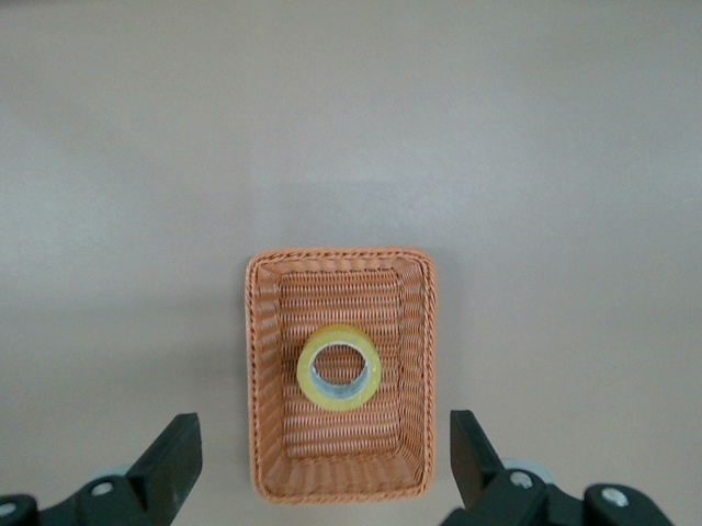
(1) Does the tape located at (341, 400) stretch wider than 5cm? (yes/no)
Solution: yes
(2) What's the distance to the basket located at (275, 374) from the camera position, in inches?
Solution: Looks like 23.5in.
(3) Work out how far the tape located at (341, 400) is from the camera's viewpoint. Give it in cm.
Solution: Somewhere near 57.5cm.
